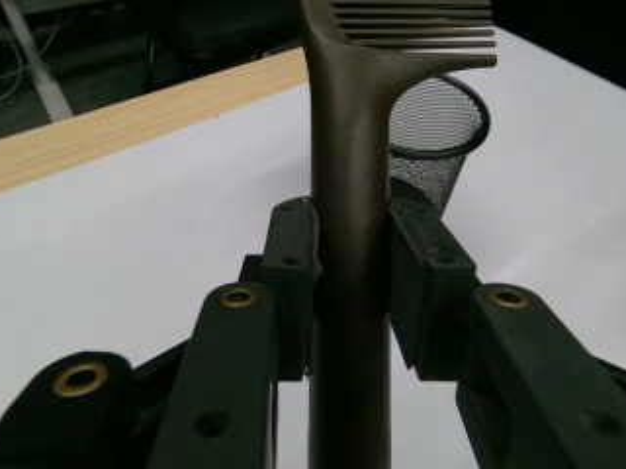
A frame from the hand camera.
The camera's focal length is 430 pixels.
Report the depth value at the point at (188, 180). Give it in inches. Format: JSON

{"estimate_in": 13.2}

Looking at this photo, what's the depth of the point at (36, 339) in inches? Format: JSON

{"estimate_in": 9.7}

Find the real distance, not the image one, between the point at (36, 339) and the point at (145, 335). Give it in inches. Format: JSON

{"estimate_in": 2.4}

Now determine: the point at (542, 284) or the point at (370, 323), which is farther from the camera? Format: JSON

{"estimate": "point at (542, 284)"}

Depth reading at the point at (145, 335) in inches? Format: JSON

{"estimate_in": 9.9}

